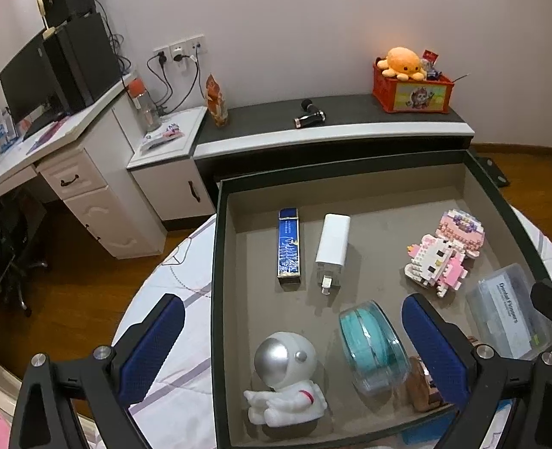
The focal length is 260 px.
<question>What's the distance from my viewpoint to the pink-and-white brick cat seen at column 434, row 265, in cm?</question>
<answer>19.0 cm</answer>
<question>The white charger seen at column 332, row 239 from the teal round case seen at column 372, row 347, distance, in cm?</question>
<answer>9.3 cm</answer>
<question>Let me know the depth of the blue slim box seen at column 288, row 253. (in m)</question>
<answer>0.236 m</answer>
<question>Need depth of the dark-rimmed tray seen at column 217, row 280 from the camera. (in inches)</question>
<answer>7.6 in</answer>
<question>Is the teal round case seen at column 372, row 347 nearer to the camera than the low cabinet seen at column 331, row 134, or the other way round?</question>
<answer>The teal round case</answer>
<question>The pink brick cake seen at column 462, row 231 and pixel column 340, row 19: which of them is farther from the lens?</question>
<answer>Pixel column 340, row 19</answer>
